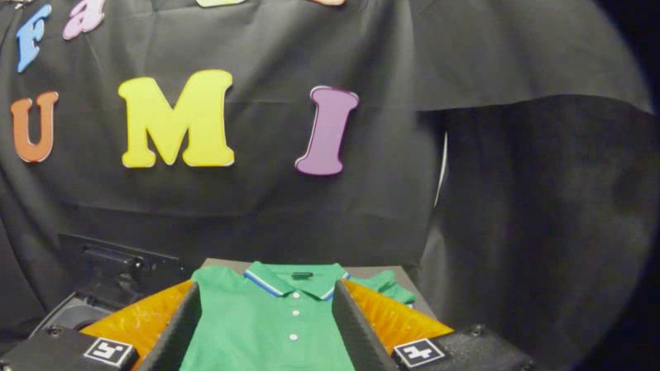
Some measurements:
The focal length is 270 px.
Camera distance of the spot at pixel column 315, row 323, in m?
0.301 metres
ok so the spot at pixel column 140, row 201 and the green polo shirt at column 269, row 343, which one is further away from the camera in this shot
the spot at pixel column 140, row 201
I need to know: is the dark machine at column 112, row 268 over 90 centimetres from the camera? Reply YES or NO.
NO
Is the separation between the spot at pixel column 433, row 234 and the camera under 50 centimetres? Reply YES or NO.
NO
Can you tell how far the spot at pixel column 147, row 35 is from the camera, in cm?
56.2 centimetres
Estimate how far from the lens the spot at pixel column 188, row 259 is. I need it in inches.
30.9 inches
